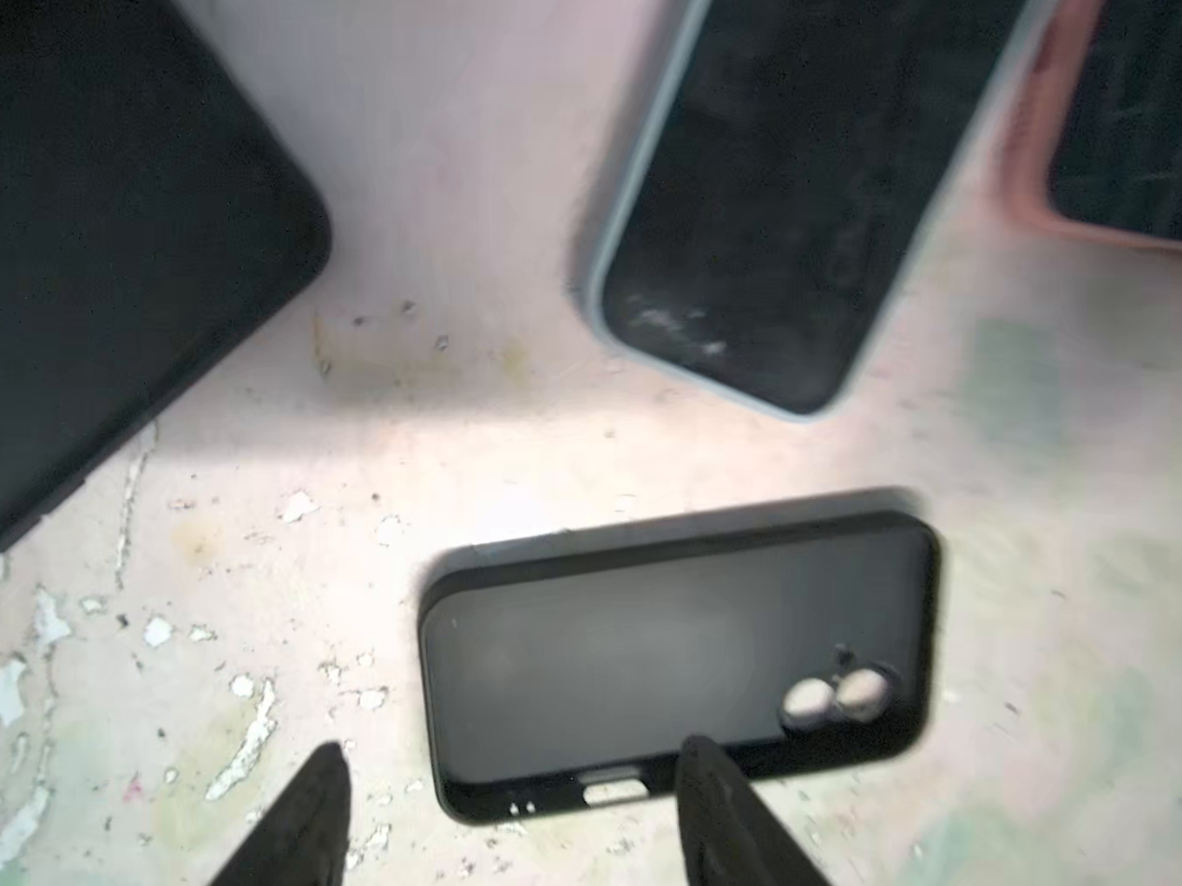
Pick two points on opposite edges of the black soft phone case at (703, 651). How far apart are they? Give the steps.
True size ≈ 15.9 cm
Edges: (424, 694), (937, 616)
Size in pixels = √((937 − 424)² + (694 − 616)²) = 519 px
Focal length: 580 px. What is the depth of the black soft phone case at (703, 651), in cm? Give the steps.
Depth = focal length × true size ÷ size in pixels = 580 × 15.9 ÷ 519 = 17.8 cm
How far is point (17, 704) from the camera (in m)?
0.15
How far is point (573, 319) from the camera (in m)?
0.14
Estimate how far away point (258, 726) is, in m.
0.16
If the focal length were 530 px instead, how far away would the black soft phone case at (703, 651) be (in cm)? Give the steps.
Depth = focal length × true size ÷ size in pixels = 530 × 15.9 ÷ 519 = 16.2 cm
